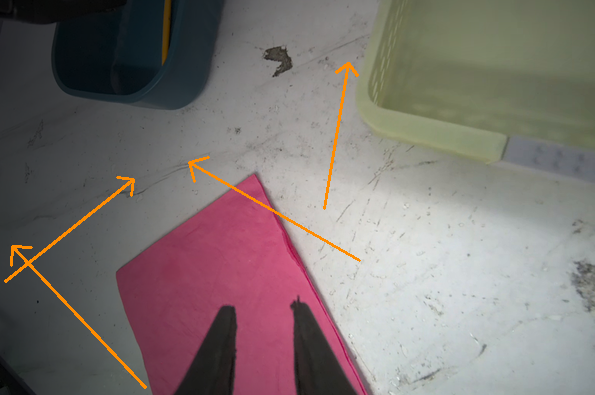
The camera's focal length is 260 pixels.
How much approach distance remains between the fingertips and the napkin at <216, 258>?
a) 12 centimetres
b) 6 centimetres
a) 12 centimetres

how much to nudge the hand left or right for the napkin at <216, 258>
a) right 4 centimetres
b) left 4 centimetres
b) left 4 centimetres

